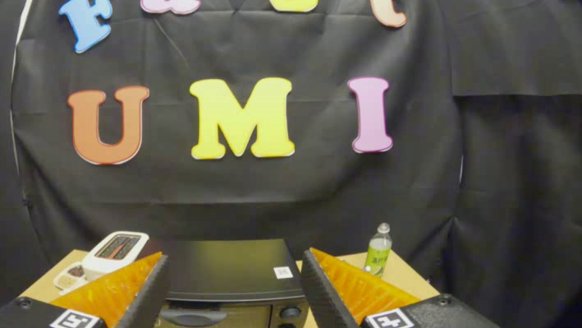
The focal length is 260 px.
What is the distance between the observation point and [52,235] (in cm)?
67.6

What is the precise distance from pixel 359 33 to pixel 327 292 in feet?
3.497

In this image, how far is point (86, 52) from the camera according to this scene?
2.178 ft

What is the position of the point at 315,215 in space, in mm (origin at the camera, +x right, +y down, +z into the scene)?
(93, 211, 933)

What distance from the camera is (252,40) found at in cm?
83.3

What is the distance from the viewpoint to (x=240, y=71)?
84.0 centimetres

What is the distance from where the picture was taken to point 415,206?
1.007 metres

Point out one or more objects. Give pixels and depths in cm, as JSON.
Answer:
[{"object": "white pop-up toaster", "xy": [115, 253], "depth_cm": 47.2}, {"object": "green label", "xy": [379, 257], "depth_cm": 60.9}, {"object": "black toaster oven", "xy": [230, 292], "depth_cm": 37.2}]

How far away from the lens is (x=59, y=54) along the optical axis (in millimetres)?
616

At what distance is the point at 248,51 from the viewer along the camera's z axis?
2.742ft

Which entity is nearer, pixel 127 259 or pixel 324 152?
pixel 127 259

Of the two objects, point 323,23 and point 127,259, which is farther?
point 323,23

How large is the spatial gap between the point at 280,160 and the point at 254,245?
39.7 cm

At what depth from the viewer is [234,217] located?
86.6cm

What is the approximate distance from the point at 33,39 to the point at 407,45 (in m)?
1.548

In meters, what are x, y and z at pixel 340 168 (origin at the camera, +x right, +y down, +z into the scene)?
(0.176, 0.021, 0.929)

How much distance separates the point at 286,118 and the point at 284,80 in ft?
0.513
